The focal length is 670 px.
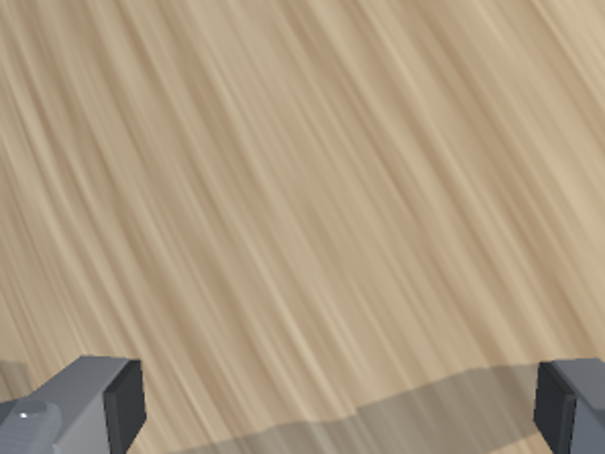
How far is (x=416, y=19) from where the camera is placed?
0.122 m

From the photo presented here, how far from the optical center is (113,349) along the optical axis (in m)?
0.140

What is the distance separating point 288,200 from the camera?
0.129 meters

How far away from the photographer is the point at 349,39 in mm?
126

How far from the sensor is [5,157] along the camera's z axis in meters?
0.150

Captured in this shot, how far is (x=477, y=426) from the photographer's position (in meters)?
0.117

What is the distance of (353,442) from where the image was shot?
12.4 cm
